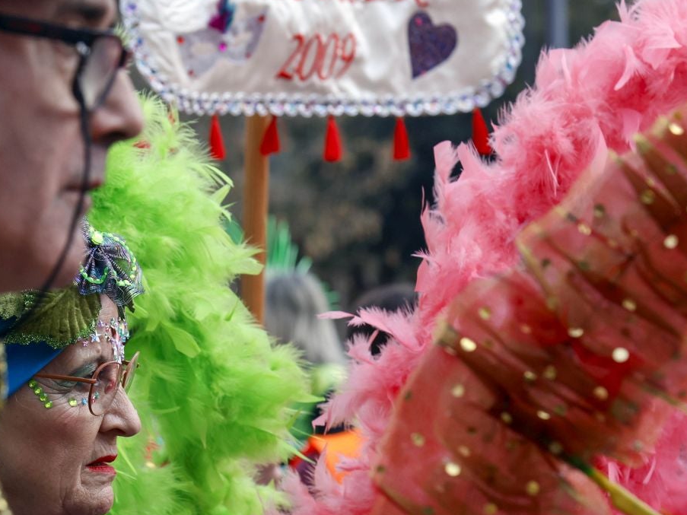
Q1. How far is the black eyeglasses at pixel (x=81, y=39) from where the picture was taken in feet?
A1. 4.6

Q2. For this image, determine the depth of the green headpiece. (Unit: feet)
A2. 6.2

